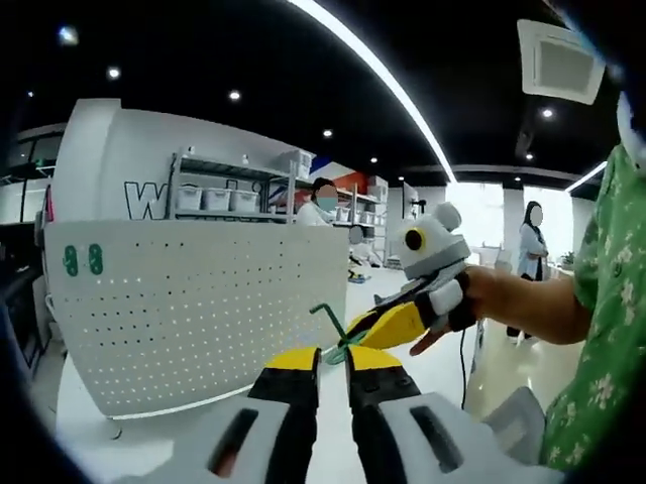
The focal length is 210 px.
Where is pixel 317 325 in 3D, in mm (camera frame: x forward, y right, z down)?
(545, -30, 210)

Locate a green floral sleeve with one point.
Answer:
(589, 264)

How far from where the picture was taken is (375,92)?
226.7 centimetres

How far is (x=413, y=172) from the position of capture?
5079 mm

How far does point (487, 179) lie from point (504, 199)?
0.69 metres

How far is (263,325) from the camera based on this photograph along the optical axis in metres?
0.41

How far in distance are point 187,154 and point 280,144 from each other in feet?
6.11

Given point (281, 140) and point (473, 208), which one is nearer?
point (281, 140)

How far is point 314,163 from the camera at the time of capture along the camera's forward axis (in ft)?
12.70

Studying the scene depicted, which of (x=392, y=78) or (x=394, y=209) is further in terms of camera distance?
(x=394, y=209)

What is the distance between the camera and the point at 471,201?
4.58 metres

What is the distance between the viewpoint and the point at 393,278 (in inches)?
64.67

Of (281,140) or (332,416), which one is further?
(281,140)

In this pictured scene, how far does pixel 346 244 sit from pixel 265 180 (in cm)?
270.8

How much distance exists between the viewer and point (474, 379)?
1.23 meters

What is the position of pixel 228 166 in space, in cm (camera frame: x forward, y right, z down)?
(211.8, -113.8, -90.8)

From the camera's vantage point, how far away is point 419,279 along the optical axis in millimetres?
225

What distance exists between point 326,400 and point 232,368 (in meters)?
0.21

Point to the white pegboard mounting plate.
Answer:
(202, 312)

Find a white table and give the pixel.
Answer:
[81,402]
